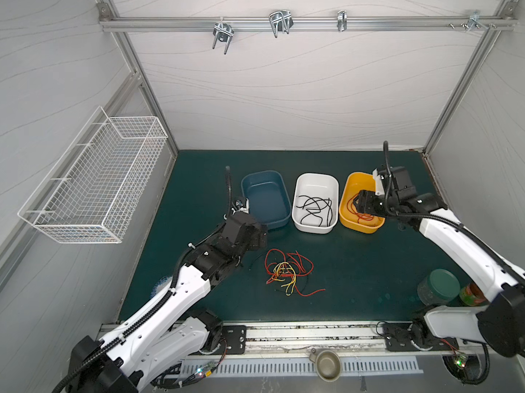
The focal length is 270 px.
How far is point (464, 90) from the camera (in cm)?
100.6
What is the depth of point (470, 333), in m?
0.53
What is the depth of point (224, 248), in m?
0.59
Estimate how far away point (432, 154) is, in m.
1.26
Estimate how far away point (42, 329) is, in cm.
58.2
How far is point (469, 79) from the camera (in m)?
0.97
